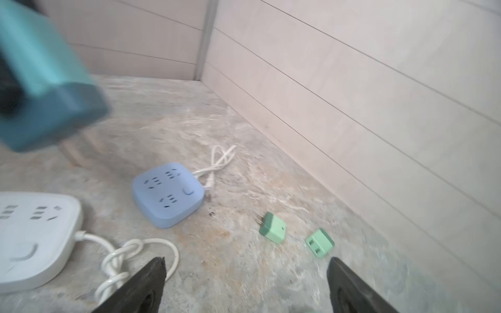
[request] How far is the teal plug at (319, 241) from me, looking through this camera? Measure in metres. Roughly is fine.
[reply] approximately 0.36 m
[request] How far to the side of the end effector does the teal plug at (319, 241) lie? Measure in metres. Roughly is fine.
[reply] right 0.16 m
